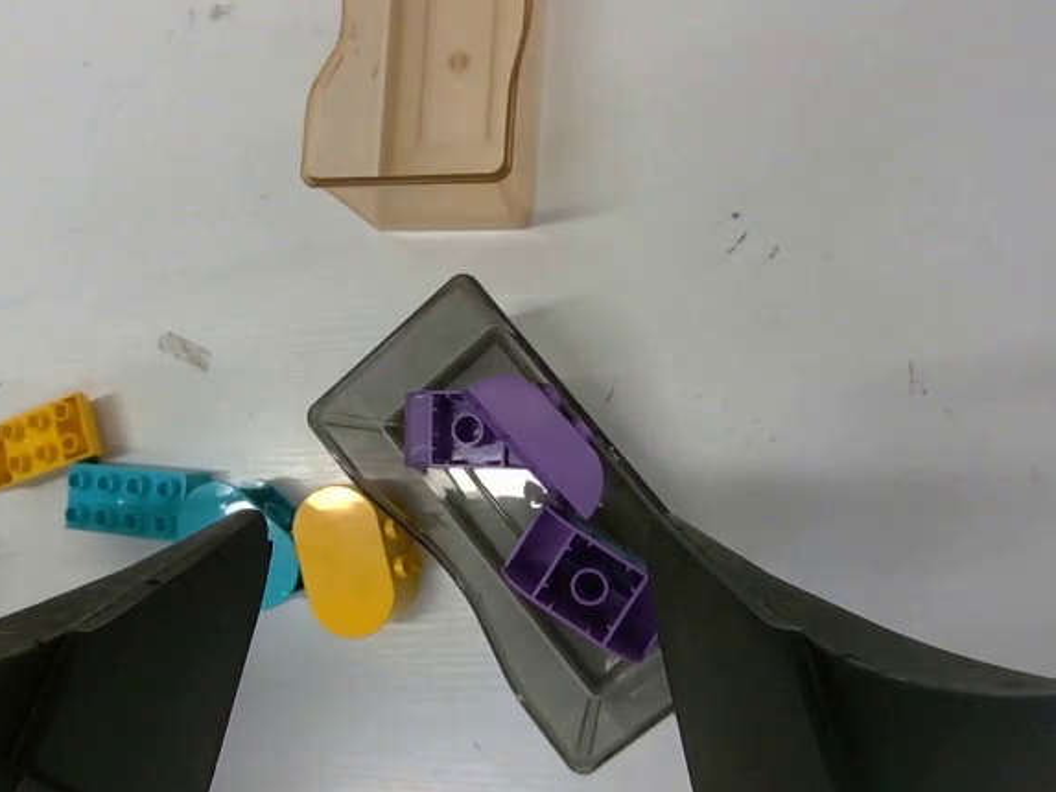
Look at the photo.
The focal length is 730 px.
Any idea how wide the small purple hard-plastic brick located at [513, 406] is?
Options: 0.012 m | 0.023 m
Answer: 0.023 m
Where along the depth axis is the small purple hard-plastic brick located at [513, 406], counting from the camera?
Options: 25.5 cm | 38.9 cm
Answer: 25.5 cm
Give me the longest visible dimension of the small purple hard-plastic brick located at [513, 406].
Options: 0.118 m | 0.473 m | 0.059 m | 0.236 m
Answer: 0.059 m
